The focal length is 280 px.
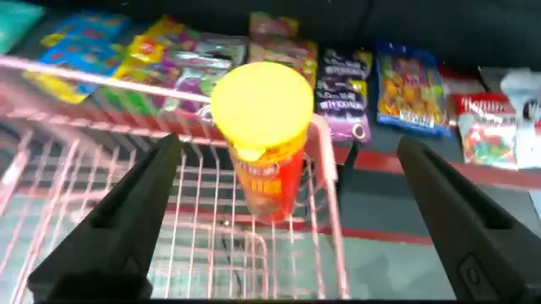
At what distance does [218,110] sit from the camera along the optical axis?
196 millimetres

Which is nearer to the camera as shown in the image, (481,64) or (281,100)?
(281,100)

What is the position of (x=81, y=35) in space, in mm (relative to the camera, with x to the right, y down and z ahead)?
(-388, -257, 566)

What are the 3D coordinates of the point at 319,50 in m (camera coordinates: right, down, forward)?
(0.123, -0.261, 0.660)

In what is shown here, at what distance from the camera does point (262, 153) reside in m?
0.195

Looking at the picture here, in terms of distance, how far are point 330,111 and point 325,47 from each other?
0.202 metres

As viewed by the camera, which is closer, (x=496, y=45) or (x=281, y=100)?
(x=281, y=100)

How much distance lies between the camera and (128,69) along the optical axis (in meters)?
0.541

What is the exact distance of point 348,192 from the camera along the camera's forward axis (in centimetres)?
94.8

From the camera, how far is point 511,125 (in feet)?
1.909

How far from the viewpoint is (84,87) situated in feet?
1.672

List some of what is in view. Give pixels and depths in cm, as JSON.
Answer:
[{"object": "yellow lid", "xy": [266, 144], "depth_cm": 18.7}]

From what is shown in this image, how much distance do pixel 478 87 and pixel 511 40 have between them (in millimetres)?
133

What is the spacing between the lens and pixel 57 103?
493 mm

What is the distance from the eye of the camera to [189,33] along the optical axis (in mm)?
644

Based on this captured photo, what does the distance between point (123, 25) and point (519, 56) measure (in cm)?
95.1

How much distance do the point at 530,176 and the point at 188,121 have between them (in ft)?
2.386

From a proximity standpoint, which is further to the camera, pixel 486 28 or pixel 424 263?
pixel 424 263
